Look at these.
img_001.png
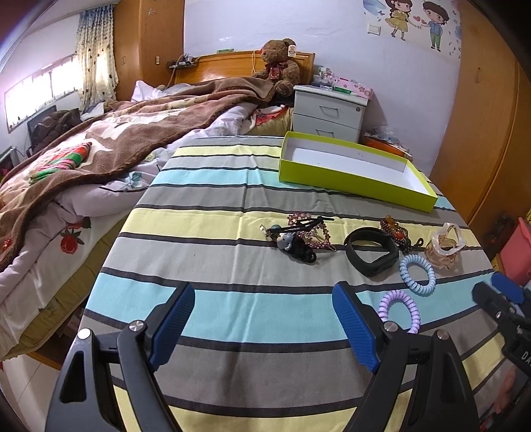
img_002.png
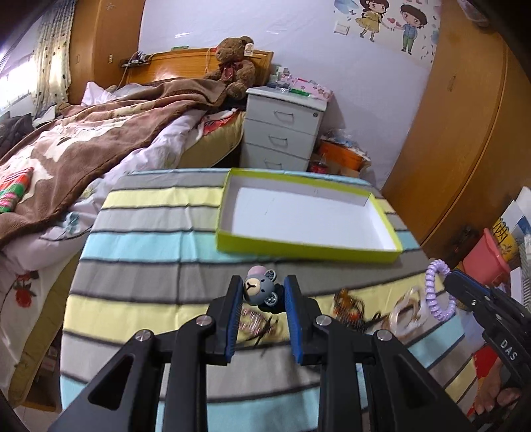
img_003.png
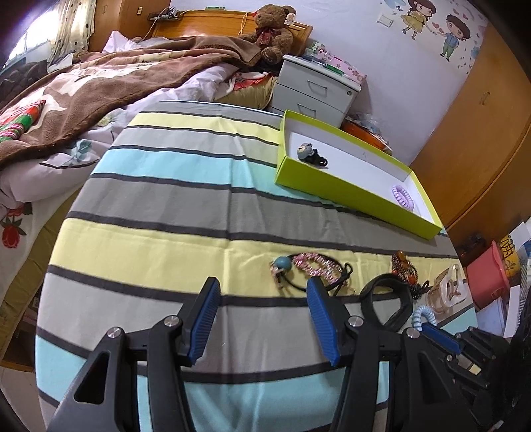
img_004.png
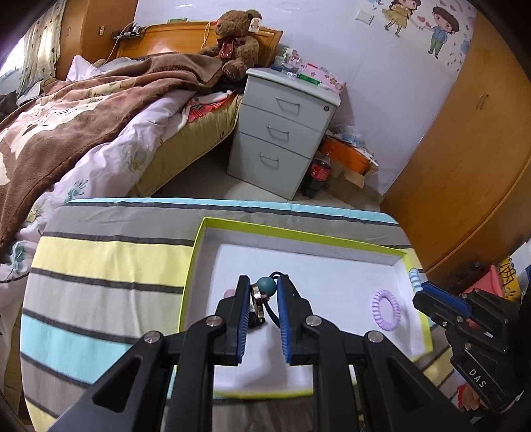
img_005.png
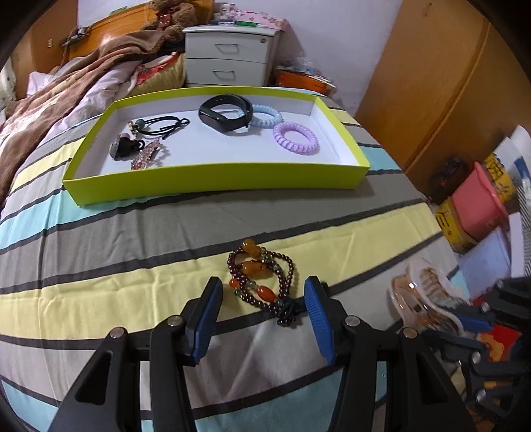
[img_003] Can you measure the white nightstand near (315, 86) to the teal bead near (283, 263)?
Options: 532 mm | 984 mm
984 mm
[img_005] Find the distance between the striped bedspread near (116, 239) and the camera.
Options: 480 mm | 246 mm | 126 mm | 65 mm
126 mm
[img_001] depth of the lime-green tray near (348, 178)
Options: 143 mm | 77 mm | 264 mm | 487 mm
264 mm
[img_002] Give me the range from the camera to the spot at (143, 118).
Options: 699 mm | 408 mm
699 mm
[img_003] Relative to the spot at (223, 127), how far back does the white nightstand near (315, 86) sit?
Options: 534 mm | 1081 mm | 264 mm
534 mm
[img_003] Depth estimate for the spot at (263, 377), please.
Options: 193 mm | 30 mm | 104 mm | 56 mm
104 mm
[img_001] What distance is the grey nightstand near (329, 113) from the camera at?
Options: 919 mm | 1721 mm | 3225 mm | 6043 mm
919 mm
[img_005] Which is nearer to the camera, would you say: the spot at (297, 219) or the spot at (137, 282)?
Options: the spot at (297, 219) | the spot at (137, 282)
the spot at (137, 282)
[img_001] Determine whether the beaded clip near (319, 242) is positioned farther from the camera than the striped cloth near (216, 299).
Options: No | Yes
Yes
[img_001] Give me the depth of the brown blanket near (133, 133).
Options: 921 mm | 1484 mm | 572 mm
572 mm
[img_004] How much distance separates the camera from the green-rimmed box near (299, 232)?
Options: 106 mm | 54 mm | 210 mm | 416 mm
210 mm
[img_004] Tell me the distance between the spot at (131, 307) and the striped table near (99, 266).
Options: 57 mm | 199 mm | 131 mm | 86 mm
57 mm
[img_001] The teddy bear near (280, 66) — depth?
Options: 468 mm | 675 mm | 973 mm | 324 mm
973 mm
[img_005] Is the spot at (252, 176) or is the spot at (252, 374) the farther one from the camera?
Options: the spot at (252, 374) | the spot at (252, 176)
the spot at (252, 176)
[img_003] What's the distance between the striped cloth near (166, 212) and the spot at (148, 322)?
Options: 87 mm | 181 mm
87 mm
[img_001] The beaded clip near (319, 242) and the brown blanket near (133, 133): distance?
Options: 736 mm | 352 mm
736 mm
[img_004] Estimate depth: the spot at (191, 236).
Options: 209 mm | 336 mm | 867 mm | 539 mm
209 mm
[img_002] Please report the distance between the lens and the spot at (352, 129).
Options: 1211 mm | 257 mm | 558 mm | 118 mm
1211 mm
